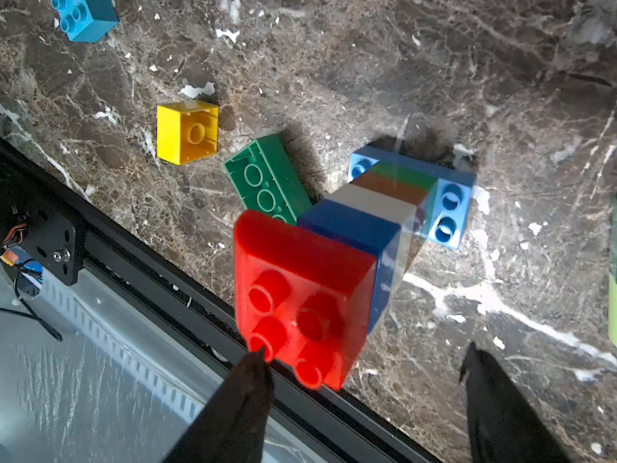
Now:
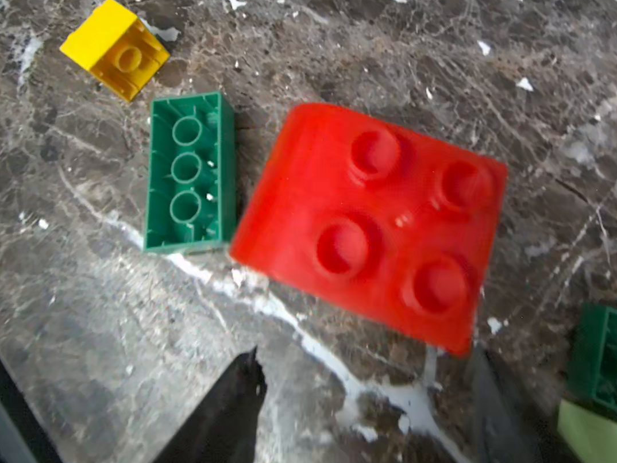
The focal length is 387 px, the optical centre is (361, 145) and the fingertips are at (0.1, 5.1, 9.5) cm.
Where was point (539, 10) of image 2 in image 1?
out of view
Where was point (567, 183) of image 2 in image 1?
[584, 74]
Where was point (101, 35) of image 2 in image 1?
[171, 136]
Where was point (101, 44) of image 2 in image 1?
[174, 142]
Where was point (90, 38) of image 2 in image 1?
[165, 140]
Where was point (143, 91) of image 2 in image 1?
[219, 141]
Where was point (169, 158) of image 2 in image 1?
[253, 198]
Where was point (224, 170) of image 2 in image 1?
[288, 192]
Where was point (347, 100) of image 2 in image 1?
[351, 82]
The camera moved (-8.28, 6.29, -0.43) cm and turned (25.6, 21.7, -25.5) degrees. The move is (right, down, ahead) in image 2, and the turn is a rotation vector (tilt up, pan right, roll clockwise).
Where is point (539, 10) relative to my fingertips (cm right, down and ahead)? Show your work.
In image 1: out of view, so can't triangulate
Depth by eye: about 21.6 cm
Right of the camera: about 9.9 cm
Down from the camera: about -7.1 cm
From the fingertips = (right, down, depth) - fingertips = (9.9, -7.1, 21.6) - (0.1, 5.1, 9.5) = (9.8, -12.2, 12.1) cm
Is that point where the fingertips would close? no
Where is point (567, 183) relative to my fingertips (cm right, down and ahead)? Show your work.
In image 1: (584, 74)
Lens distortion: small
Without the rotation = (584, 74) rotated by (-25.6, -21.7, 25.5) degrees = (398, 311)
Shift in x = 398 - 567 = -169 px
Pixels from centre = 398 - 361 = 37 px
Depth = (focal length * move right - pixels from centre * move ahead) / shift = (387 * (-8.28) - 37 * (-0.43)) / (-169) = (-3204.36 - (-15.91)) / (-169) = -3188.45 / (-169) = 18.9 cm
Right of the camera = (x - centre x) * depth / focal length = (567 - 361) * 18.9 / 387 = 10.1 cm
Down from the camera = (y - centre y) * depth / focal length = (183 - 145) * 18.9 / 387 = 1.9 cm
From the fingertips = (right, down, depth) - fingertips = (10.1, 1.9, 18.9) - (0.1, 5.1, 9.5) = (10.0, -3.2, 9.4) cm
Is that point where the fingertips would close? no
